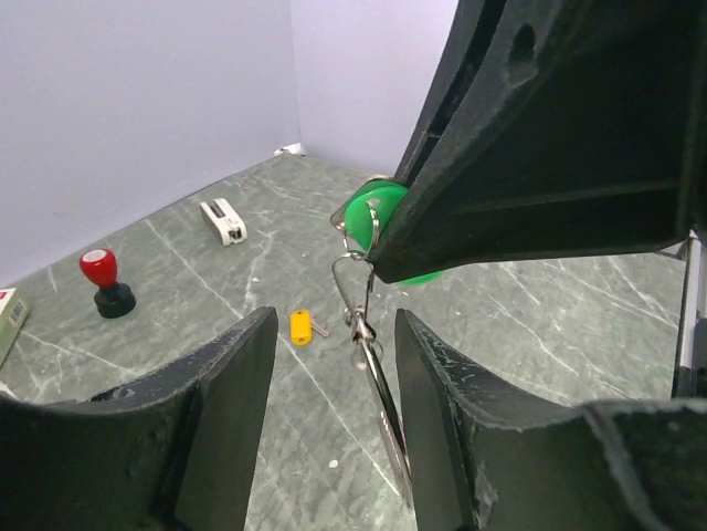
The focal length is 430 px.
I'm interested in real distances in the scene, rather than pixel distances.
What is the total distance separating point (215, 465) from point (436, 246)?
7.6 centimetres

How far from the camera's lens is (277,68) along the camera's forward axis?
81.1cm

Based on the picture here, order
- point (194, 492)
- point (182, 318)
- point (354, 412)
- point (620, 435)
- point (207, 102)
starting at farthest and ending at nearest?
point (207, 102) → point (182, 318) → point (354, 412) → point (194, 492) → point (620, 435)

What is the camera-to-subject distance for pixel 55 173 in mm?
570

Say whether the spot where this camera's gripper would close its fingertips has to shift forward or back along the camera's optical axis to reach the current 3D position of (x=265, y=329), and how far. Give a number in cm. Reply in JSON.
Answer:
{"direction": "back", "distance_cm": 1.8}

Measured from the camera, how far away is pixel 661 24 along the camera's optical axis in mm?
64

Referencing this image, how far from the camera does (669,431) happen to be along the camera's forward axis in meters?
0.032

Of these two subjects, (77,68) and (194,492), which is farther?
(77,68)

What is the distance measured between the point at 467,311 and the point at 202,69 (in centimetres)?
55.8

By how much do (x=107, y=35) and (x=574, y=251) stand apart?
2.157 feet

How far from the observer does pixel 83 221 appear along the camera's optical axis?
24.56 inches

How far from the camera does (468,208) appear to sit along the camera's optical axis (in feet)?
0.352

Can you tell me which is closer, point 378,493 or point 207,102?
point 378,493

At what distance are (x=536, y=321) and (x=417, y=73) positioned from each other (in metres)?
0.450

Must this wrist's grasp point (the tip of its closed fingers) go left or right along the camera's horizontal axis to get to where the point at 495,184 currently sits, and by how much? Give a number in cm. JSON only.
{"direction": "right", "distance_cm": 3.2}

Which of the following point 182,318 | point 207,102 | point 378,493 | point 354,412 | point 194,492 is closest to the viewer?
point 194,492

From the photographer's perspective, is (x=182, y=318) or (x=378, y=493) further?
(x=182, y=318)

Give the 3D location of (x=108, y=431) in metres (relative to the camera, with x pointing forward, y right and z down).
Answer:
(0.050, -0.028, 0.019)

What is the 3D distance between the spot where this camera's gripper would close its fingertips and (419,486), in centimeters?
6.4

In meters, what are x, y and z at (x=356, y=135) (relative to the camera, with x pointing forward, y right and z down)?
(0.839, 0.007, -0.258)

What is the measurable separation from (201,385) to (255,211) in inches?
24.69

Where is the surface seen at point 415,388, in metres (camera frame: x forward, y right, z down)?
(0.099, 0.015, 0.028)

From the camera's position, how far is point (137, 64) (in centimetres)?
60.3

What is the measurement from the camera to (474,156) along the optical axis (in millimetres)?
87

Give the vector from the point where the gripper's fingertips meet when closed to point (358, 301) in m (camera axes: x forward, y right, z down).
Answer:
(0.360, 0.006, 0.020)

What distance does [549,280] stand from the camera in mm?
536

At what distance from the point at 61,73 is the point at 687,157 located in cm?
66.1
